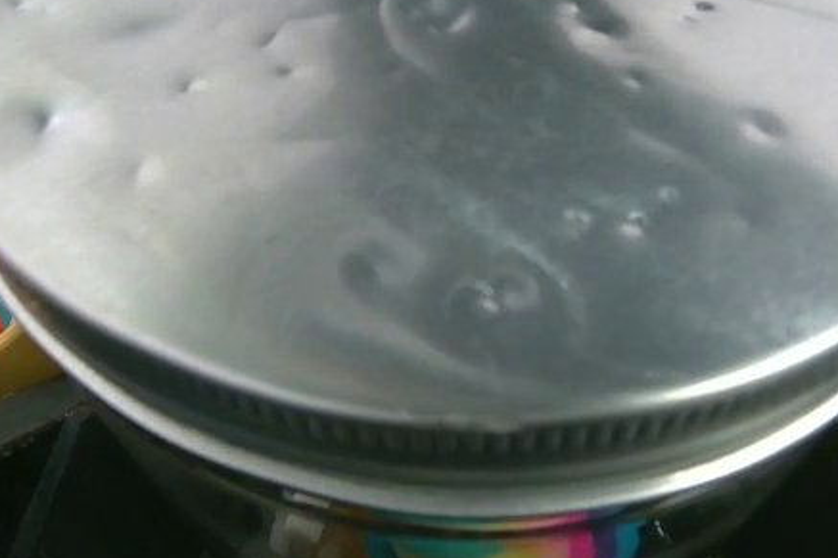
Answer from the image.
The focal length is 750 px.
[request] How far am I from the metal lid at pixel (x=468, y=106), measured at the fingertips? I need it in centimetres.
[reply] approx. 10.2 cm
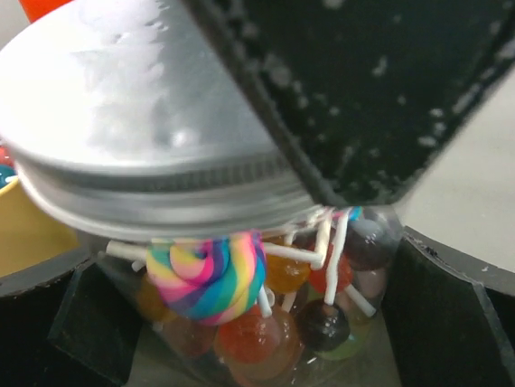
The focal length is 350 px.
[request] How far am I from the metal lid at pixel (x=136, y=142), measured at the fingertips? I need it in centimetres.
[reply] approx. 10.4 cm
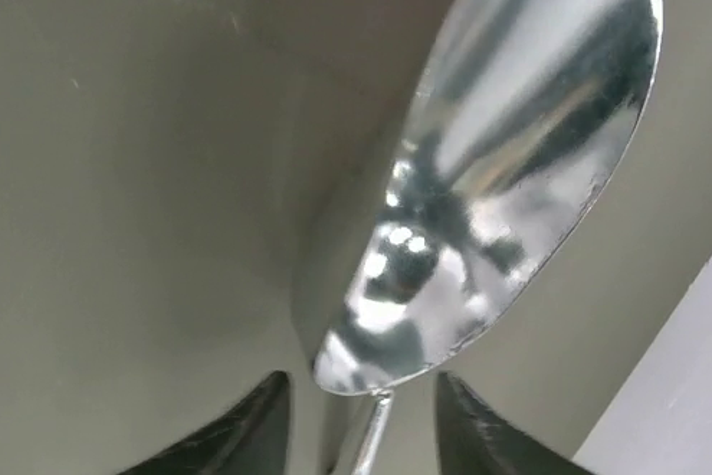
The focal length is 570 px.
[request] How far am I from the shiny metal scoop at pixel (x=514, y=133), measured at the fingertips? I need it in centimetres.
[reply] approx. 7.9 cm
